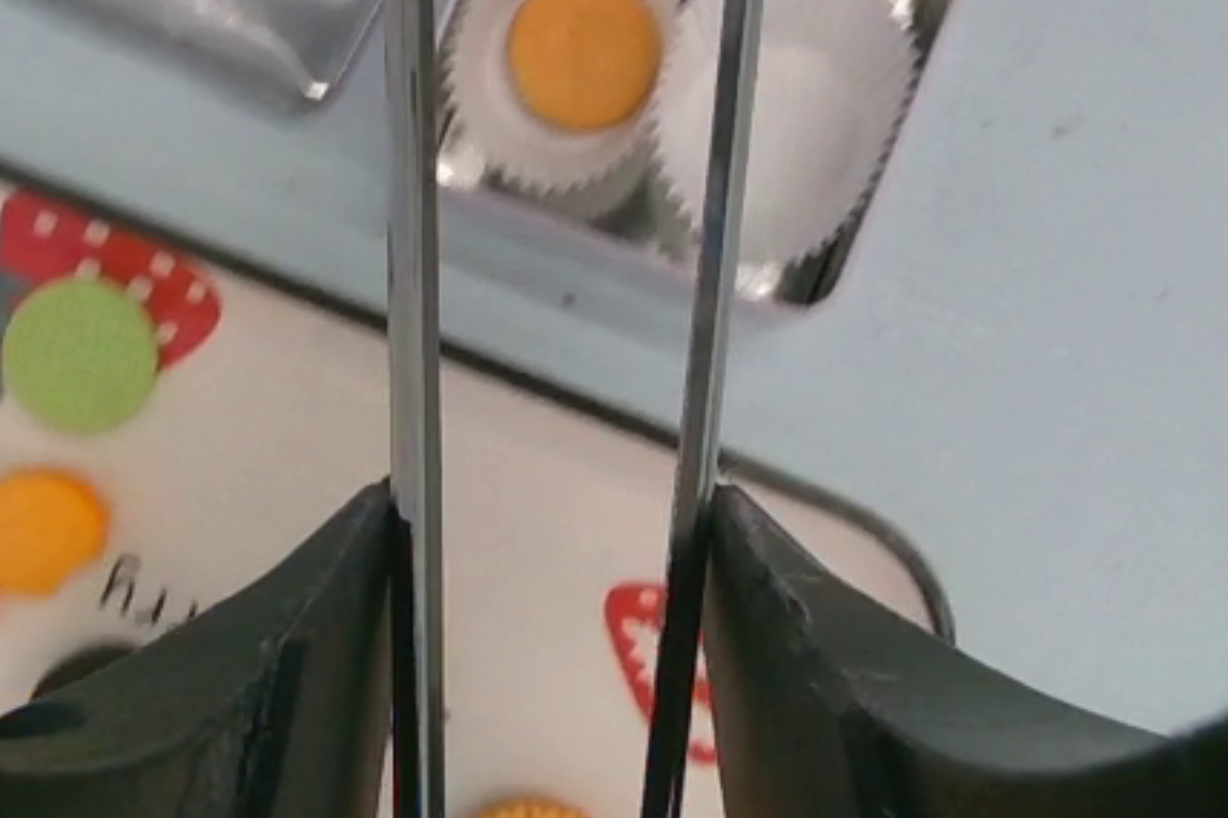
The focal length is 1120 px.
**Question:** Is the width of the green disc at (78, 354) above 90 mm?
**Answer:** no

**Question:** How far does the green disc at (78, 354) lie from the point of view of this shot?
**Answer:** Along the camera's viewing axis, the green disc at (78, 354) is 318 mm out.

